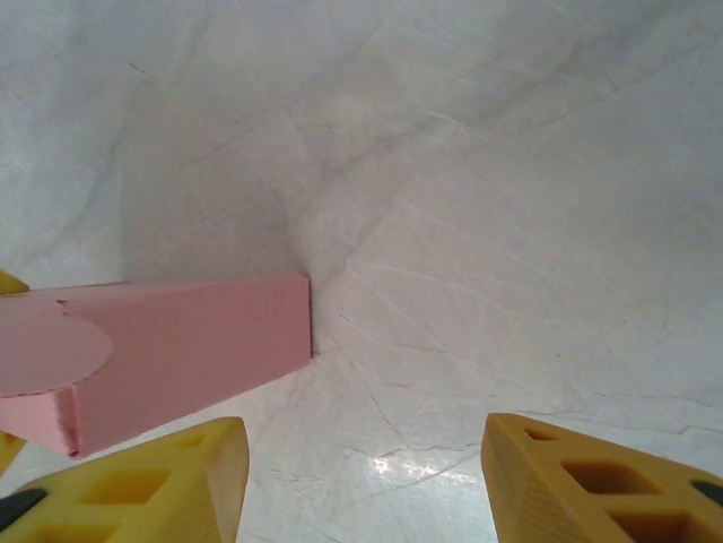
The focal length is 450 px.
- Is the spot at pixel [281, 248] nearer the camera than the spot at pixel [649, 118], or is it the reverse?
- the spot at pixel [649, 118]
- Identify whichever of the spot at pixel [503, 35] and the spot at pixel [667, 34] lies farther from the camera.
- the spot at pixel [503, 35]
- Any idea how far the spot at pixel [139, 344] is from the spot at pixel [219, 343]?
- 30 millimeters
- Depth estimate for the spot at pixel [219, 343], please.
- 159 millimeters
- Distance between the spot at pixel [667, 34] and the spot at pixel [442, 259] please
- 94 millimeters
- how far between the spot at pixel [649, 118] and the spot at pixel [503, 35]
- 54 millimeters
- In terms of distance to the camera, which is greater: the spot at pixel [442, 259] or the spot at pixel [139, 344]?
- the spot at pixel [442, 259]
